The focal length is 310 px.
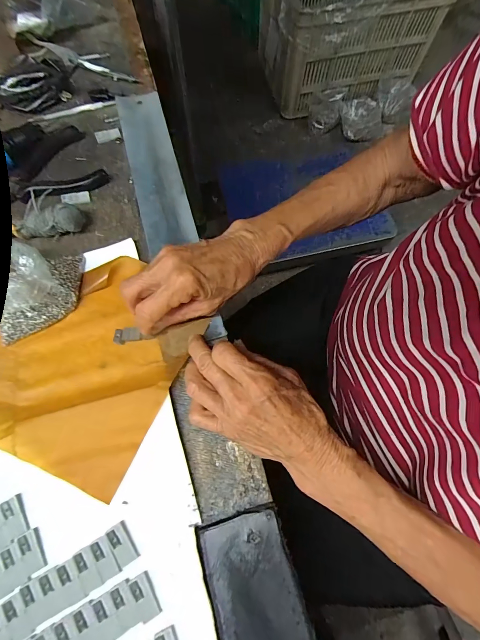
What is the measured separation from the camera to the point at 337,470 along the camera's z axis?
22.5 cm

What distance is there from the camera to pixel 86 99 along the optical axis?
401 mm

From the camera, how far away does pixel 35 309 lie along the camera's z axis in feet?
0.92

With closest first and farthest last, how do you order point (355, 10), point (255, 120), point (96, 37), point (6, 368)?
point (6, 368), point (96, 37), point (355, 10), point (255, 120)

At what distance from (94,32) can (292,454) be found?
63.3 cm

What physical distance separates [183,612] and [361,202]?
366 mm

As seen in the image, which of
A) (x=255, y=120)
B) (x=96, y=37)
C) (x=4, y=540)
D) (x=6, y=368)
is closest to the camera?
(x=4, y=540)

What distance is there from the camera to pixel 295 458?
232 mm

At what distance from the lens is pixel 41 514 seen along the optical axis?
0.24 meters

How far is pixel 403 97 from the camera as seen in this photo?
1.25 m

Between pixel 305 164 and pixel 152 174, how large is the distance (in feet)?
2.89

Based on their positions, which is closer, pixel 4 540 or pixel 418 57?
pixel 4 540

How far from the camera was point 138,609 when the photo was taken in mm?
215

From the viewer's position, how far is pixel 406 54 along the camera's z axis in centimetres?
120.2

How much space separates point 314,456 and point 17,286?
0.28 meters

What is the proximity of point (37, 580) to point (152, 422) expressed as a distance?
131mm

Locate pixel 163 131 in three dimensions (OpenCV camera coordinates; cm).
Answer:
(-9.3, -22.8, 37.7)

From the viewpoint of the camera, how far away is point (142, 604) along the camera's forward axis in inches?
8.51

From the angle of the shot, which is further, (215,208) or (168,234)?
(215,208)

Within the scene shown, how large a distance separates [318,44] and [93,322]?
53.05 inches

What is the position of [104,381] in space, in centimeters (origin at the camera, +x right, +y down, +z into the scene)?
(-11.7, 5.3, 27.0)

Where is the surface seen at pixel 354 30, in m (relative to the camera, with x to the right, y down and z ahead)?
(0.397, -0.999, 1.074)

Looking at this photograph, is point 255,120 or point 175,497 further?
point 255,120
